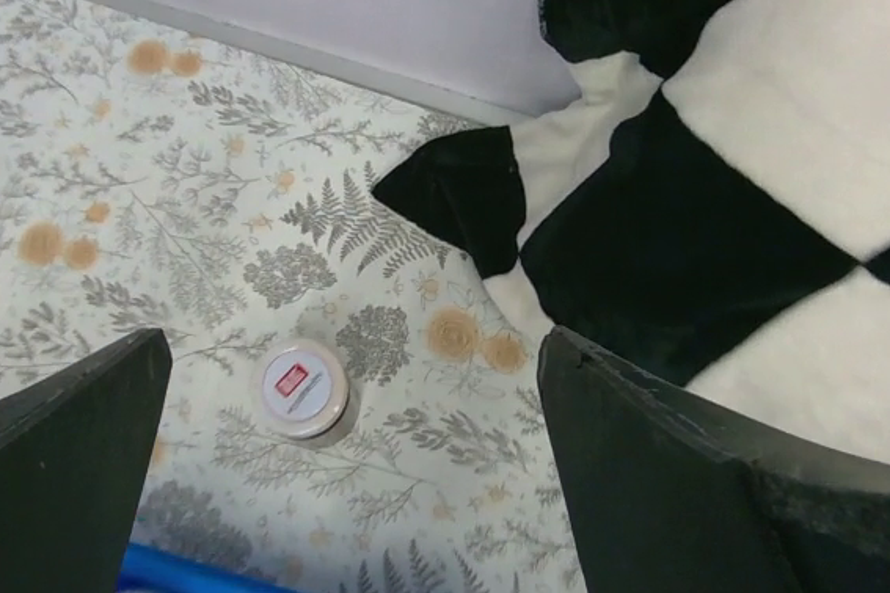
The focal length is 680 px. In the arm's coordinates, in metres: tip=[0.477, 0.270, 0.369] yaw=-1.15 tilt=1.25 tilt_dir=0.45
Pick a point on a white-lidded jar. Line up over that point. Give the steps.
White-lidded jar: at (303, 386)
Spot straight below the gripper: (401, 461)
Gap right in the picture ≈ -0.057 m
Gap up in the picture ≈ 0.039 m
Picture right, in the arm's axes = (cos(yaw), sin(yaw)) = (cos(-1.15), sin(-1.15)) = (0.408, -0.913)
Picture up, in the arm's axes = (-sin(yaw), cos(yaw)) = (0.913, 0.408)
Move = gap right × picture right + gap up × picture up = -0.057 × (0.408, -0.913) + 0.039 × (0.913, 0.408) = (0.012, 0.068) m
Goal = tip + move = (0.477, 0.270) + (0.012, 0.068) = (0.489, 0.338) m
Length of the move = √(0.012² + 0.068²) = 0.069 m
Lined up before the move (within 0.02 m)? 0.069 ≥ 0.02, so no
